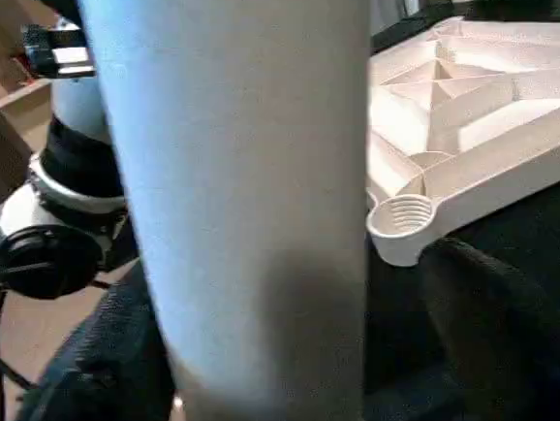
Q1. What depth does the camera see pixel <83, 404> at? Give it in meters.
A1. Approx. 0.057 m.

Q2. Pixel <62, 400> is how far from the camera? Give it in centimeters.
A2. Approx. 5.6 cm.

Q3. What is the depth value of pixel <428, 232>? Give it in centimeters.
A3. Approx. 30.4 cm.

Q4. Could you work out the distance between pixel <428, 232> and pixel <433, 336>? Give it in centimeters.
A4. Approx. 8.6 cm.

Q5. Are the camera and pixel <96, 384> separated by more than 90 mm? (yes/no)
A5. No.

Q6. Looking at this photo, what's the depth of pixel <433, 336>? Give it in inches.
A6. Approx. 10.0 in.

